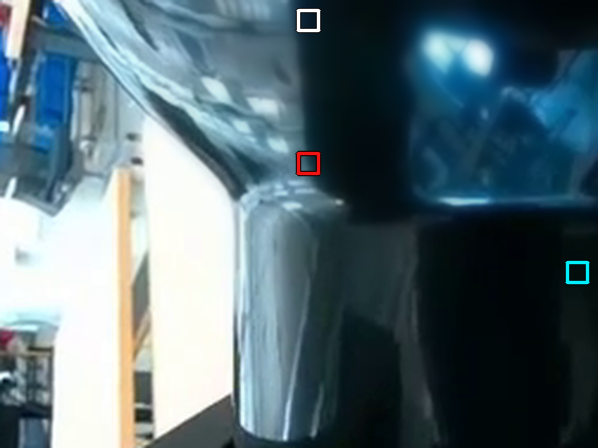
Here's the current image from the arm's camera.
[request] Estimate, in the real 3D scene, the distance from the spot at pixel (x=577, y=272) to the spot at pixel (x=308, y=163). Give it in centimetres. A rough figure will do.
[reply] Around 3 centimeters.
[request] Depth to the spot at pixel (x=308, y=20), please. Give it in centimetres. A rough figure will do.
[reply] Around 6 centimeters.
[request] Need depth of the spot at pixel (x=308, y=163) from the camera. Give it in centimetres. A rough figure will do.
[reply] Around 7 centimeters.
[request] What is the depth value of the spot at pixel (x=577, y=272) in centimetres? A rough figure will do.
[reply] Around 7 centimeters.
